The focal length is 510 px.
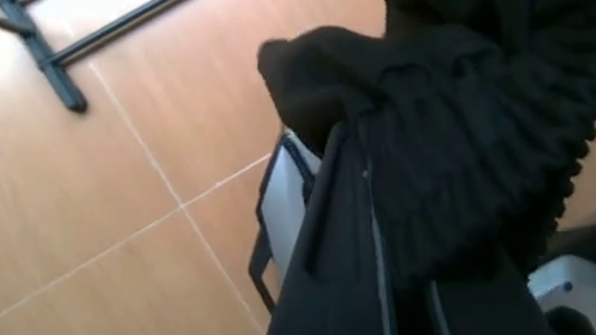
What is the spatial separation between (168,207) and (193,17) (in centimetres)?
45.8

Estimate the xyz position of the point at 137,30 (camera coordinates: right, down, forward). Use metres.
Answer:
(-0.374, -0.324, 1.213)

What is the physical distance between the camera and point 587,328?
405mm

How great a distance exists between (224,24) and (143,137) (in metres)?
0.332

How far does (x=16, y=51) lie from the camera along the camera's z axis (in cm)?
120.5

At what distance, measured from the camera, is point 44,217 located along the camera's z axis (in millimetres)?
1253

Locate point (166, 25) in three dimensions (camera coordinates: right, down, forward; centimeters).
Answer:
(-30.7, -33.7, 121.4)

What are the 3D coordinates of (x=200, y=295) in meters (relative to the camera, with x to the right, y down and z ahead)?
(-0.237, 0.314, 1.288)

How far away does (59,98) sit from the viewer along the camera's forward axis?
122.3cm

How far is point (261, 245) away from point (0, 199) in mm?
660

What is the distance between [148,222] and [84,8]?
52.0 centimetres

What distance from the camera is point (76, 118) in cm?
123.1

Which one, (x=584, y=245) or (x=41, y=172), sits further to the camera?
(x=41, y=172)

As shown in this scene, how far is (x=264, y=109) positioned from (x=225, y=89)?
4.14 inches

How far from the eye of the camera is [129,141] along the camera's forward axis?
48.92 inches

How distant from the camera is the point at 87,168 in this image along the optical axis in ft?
4.085

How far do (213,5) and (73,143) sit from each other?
0.463 meters

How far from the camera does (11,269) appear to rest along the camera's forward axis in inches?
49.70

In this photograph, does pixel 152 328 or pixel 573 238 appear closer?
pixel 573 238

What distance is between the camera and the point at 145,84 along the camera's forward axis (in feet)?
4.030
